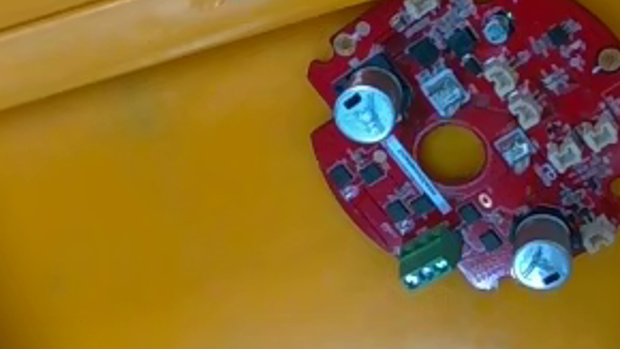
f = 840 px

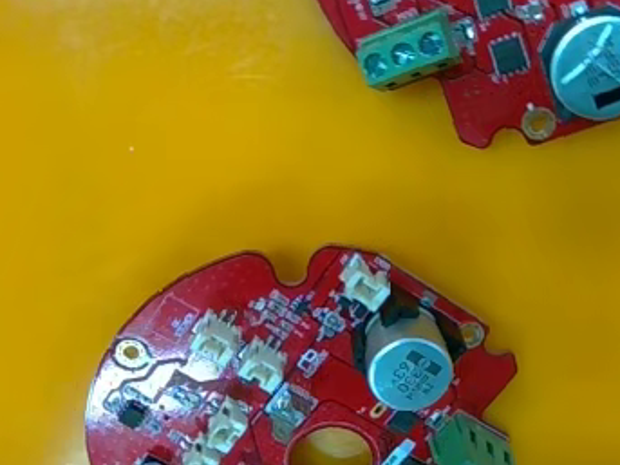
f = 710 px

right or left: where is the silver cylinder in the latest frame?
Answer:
right
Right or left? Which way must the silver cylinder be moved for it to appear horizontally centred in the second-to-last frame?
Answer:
left
